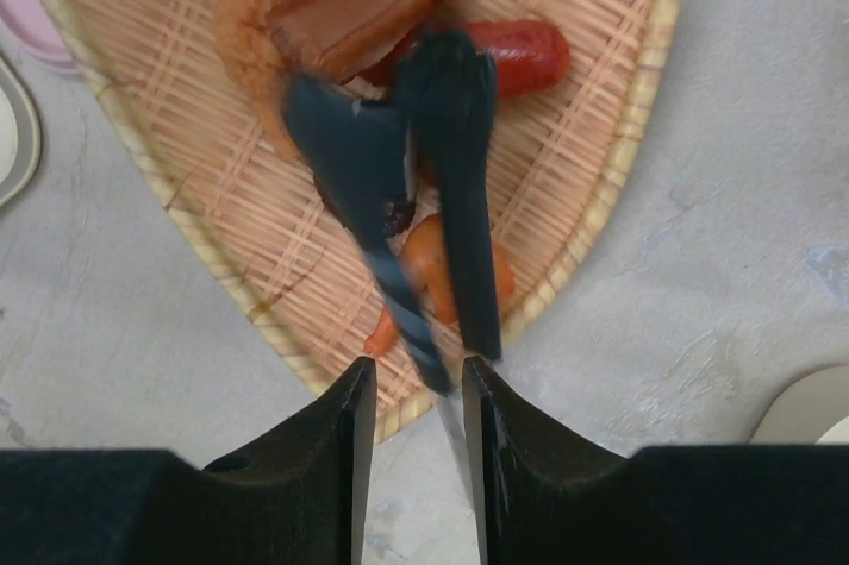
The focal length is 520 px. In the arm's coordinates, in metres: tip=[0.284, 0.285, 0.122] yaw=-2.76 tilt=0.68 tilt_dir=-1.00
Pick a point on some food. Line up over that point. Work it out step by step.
Food: at (422, 256)
Going straight down, the gripper lands at: (449, 323)
Gap right in the image ≈ -0.011 m
Gap up in the image ≈ 0.030 m
Image right, in the arm's axes = (cos(yaw), sin(yaw)) = (cos(-2.76), sin(-2.76)) = (-0.928, -0.372)
Image up, in the arm's axes = (-sin(yaw), cos(yaw)) = (0.372, -0.928)
Move = gap right * image right + gap up * image up = -0.011 * (-0.928, -0.372) + 0.030 * (0.372, -0.928) = (0.021, -0.024) m
New position = tip + move = (0.284, 0.285) + (0.021, -0.024) = (0.305, 0.261) m
Length of the move = sqrt(0.021^2 + (-0.024)^2) = 0.032 m
Already lined up (within 0.02 m)? 0.032 >= 0.02, so no
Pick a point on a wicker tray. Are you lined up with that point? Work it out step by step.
Wicker tray: at (239, 199)
Going straight down, the gripper lands at: (449, 323)
Gap right in the image ≈ -0.094 m
Gap up in the image ≈ 0.055 m
Image right, in the arm's axes = (cos(yaw), sin(yaw)) = (cos(-2.76), sin(-2.76)) = (-0.928, -0.372)
Image up, in the arm's axes = (-sin(yaw), cos(yaw)) = (0.372, -0.928)
Move = gap right * image right + gap up * image up = -0.094 * (-0.928, -0.372) + 0.055 * (0.372, -0.928) = (0.108, -0.016) m
New position = tip + move = (0.284, 0.285) + (0.108, -0.016) = (0.392, 0.269) m
Length of the move = sqrt(0.108^2 + (-0.016)^2) = 0.109 m
Lined up (within 0.02 m)? 0.109 >= 0.02, so no
